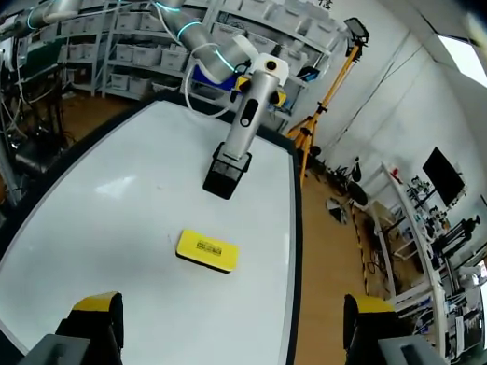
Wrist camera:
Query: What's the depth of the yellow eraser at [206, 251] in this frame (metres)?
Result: Approximately 0.340 m
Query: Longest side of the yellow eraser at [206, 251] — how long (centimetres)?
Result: Approximately 10.6 cm
